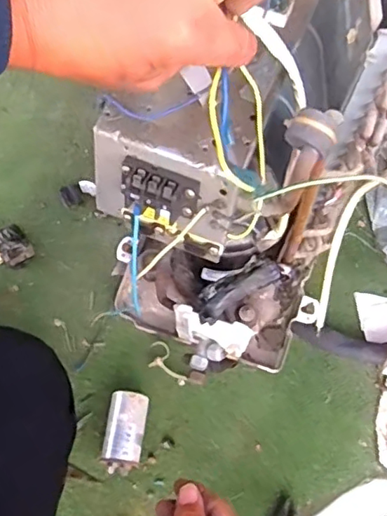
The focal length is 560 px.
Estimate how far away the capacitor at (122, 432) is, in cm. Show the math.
Endpoints: (127, 390), (113, 473)
True size ≈ 11.1 cm
Size in the image = √((127 - 113)² + (473 - 390)²) = 84 px
Distance from the camera = focal length × true size / size in the image = 560 × 11.1 / 84 = 74.0 cm
